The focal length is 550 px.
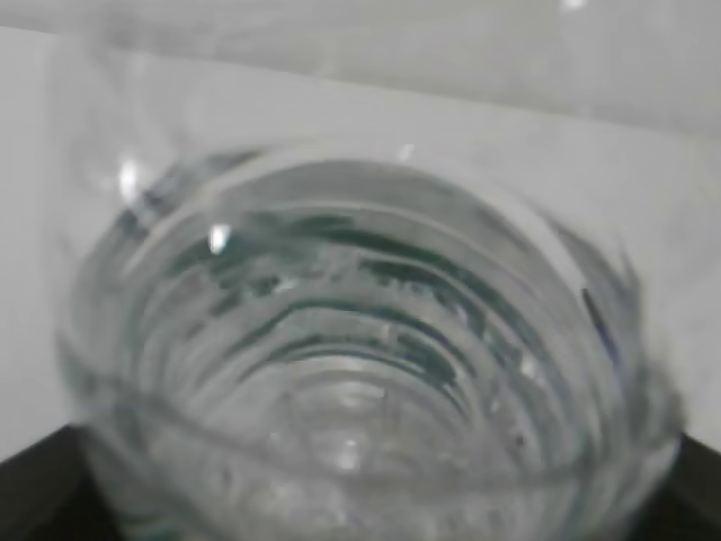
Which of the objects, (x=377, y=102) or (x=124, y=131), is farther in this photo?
(x=377, y=102)

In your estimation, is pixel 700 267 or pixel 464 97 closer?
pixel 700 267

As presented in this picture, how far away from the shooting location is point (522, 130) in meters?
0.315

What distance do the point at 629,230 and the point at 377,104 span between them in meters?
0.155

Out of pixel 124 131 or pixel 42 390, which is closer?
pixel 42 390

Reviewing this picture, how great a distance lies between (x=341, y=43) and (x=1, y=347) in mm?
256

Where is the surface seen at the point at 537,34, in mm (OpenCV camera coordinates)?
(102, -127, 326)

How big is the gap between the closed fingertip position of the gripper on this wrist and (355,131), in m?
0.198

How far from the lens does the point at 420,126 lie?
1.011 ft

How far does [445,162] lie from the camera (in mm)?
281

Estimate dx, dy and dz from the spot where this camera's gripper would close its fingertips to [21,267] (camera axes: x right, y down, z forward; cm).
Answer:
(-11.8, -1.9, 7.4)

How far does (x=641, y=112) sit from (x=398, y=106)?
0.154 m

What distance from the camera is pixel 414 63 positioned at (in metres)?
0.347

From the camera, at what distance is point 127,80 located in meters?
0.314

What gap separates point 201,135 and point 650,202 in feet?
0.726

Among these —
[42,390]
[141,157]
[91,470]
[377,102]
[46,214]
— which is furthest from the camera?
[377,102]

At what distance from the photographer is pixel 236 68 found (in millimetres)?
343

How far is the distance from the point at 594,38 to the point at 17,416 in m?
0.331

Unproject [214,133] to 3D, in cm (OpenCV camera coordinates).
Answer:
(-7.5, -5.9, 27.9)

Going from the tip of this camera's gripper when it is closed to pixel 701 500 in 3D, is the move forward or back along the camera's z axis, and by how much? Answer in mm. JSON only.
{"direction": "back", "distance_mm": 55}

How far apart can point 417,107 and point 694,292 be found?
177 mm

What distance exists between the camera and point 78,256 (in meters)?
0.202

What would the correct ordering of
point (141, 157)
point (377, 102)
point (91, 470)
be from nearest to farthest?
point (91, 470)
point (141, 157)
point (377, 102)

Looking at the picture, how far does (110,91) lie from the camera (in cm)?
30.1

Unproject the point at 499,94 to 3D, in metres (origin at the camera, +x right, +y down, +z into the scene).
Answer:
(0.087, -0.099, 0.352)

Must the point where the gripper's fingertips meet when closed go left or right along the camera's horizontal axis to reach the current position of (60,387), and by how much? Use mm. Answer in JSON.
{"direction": "left", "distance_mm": 87}

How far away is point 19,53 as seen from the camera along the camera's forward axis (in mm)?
327
